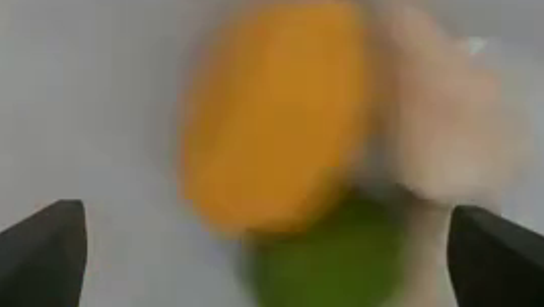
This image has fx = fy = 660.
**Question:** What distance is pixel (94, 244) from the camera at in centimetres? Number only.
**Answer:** 22.8

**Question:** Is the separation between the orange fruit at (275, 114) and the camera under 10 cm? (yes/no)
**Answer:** no

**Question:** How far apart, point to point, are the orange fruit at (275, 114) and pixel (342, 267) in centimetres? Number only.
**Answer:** 5.4

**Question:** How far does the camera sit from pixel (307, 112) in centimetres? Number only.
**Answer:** 17.2

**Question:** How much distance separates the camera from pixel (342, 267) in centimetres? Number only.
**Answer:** 19.6

